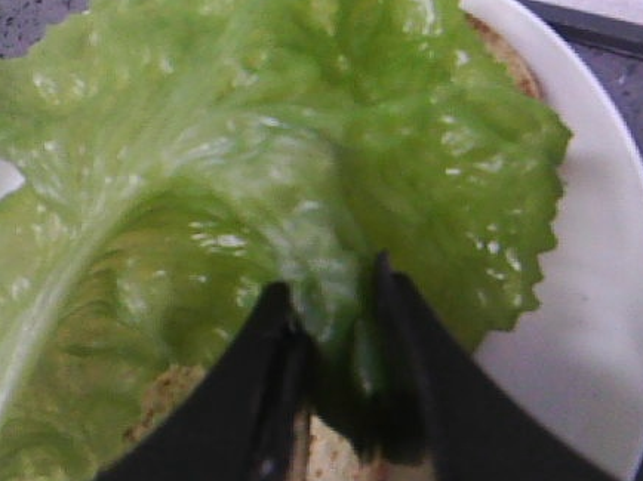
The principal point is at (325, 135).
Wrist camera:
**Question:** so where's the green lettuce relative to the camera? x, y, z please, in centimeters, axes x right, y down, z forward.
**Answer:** (-1.7, 0.0, 11.8)

